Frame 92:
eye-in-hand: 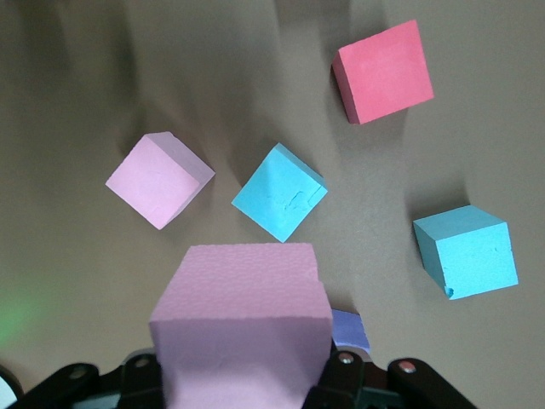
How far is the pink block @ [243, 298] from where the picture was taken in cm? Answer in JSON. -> {"value_cm": 11.9}
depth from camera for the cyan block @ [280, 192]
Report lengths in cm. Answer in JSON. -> {"value_cm": 28.2}
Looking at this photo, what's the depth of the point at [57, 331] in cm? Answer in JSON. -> {"value_cm": 39.8}
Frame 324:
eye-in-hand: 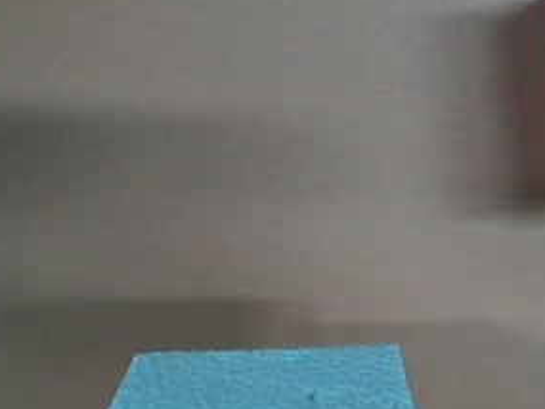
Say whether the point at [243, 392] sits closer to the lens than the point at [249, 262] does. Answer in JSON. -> {"value": true}
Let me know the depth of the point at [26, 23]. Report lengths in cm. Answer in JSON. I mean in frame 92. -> {"value_cm": 31.4}
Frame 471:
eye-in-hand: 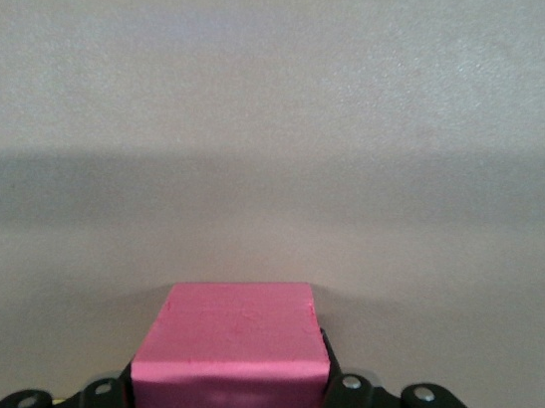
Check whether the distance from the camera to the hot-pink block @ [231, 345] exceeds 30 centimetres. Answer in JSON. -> {"value": false}
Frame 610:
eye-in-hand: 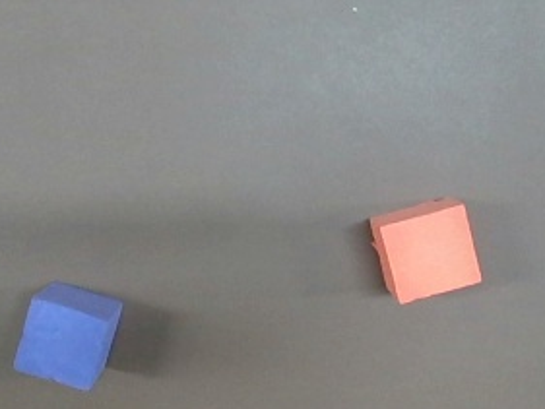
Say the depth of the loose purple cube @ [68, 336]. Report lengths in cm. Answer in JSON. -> {"value_cm": 54.6}
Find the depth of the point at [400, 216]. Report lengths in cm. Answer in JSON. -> {"value_cm": 55.6}
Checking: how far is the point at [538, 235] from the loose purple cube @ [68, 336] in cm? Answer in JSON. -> {"value_cm": 36.9}
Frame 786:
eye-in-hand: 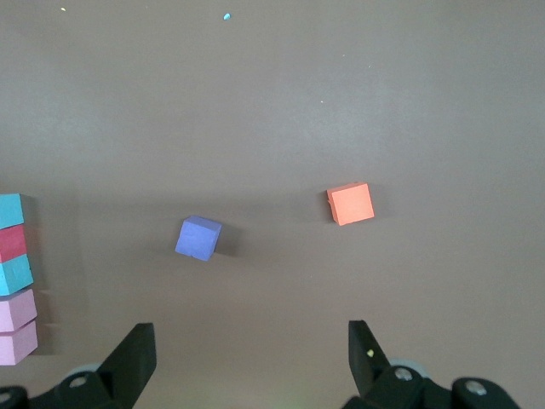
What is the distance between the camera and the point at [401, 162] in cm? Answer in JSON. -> {"value_cm": 60.1}
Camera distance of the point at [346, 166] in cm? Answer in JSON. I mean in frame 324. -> {"value_cm": 21.7}
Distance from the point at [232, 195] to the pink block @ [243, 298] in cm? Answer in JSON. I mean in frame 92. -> {"value_cm": 23.2}
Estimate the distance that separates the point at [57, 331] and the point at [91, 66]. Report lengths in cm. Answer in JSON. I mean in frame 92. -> {"value_cm": 31.1}
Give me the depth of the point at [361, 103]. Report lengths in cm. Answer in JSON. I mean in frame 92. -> {"value_cm": 25.8}
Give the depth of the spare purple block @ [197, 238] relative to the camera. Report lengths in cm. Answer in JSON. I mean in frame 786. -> {"value_cm": 57.4}
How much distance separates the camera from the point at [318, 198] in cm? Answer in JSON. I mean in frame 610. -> {"value_cm": 59.2}
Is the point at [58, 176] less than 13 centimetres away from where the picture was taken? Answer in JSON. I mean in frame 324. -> {"value": false}
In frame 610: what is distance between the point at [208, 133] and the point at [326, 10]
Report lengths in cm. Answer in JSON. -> {"value_cm": 12.8}
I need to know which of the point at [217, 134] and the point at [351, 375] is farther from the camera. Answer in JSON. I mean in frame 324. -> {"value": "point at [217, 134]"}
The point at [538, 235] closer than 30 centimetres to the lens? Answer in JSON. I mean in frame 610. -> {"value": false}
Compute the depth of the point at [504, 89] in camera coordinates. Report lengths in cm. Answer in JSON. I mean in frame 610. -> {"value_cm": 58.1}
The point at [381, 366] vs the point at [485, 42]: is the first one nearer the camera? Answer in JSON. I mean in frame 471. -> {"value": false}
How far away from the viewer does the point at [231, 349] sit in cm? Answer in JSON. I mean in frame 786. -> {"value_cm": 66.6}
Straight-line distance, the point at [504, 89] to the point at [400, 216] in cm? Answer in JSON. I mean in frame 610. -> {"value_cm": 12.9}
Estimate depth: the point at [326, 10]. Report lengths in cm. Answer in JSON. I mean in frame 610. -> {"value_cm": 57.6}
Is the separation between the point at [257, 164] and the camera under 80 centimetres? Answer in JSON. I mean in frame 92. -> {"value": true}
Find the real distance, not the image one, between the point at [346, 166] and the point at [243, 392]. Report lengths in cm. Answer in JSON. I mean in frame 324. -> {"value_cm": 8.9}
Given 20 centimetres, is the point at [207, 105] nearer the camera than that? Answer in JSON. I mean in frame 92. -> {"value": false}
